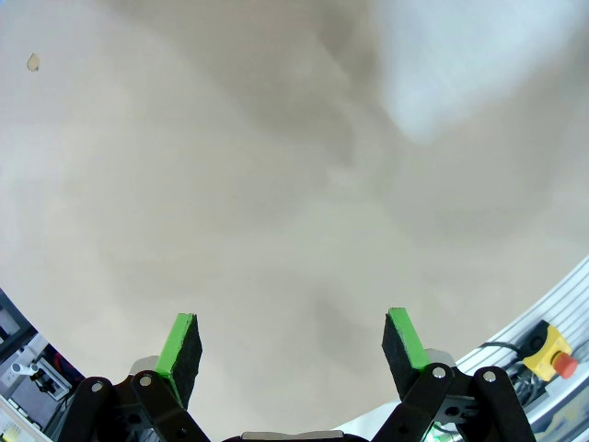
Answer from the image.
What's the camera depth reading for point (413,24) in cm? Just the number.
19.9

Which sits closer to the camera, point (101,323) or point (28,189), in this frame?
point (28,189)

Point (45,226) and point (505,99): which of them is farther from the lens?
point (45,226)

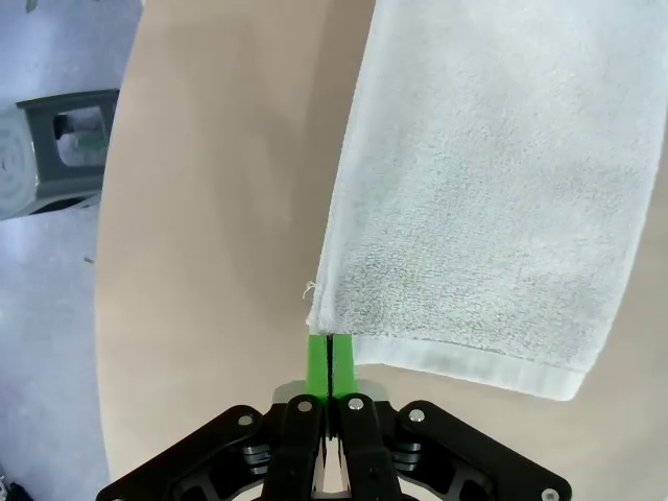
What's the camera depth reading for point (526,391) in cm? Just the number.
19.3

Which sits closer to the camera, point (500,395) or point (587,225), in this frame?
point (587,225)

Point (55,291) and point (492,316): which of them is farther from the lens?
point (55,291)

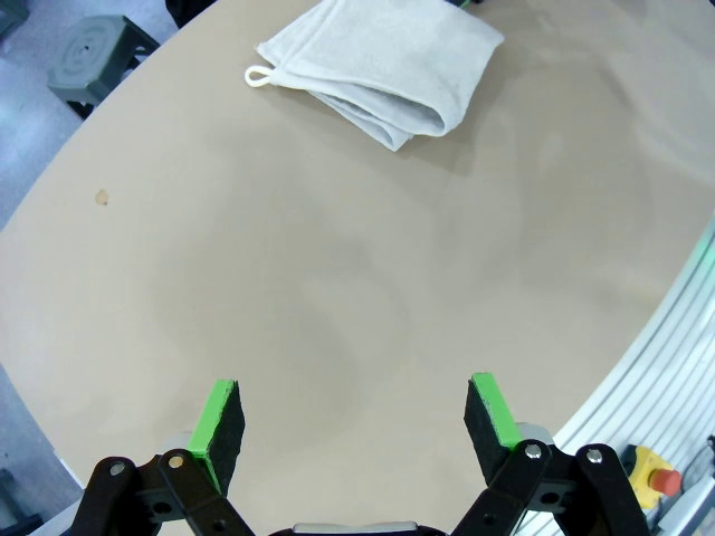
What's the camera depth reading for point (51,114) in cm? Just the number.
122.3

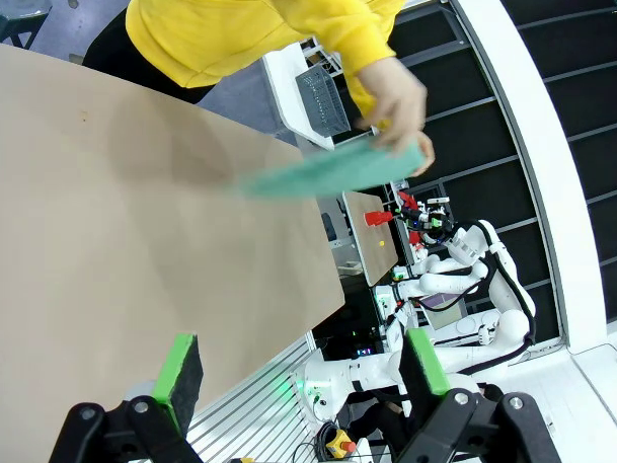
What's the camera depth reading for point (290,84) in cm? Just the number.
152.1

